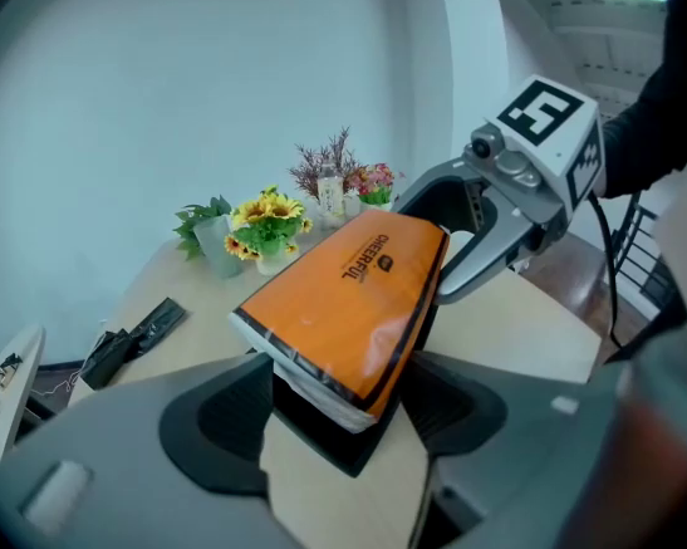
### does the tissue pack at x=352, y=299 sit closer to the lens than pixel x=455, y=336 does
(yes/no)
yes

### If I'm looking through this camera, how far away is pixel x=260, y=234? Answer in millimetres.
It's 348 mm away.

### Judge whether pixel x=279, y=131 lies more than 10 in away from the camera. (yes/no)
yes

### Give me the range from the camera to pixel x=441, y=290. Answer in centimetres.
That's 11.7 cm.

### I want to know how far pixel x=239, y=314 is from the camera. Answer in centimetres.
9.0 cm from the camera.

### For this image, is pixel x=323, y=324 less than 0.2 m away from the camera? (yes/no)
yes

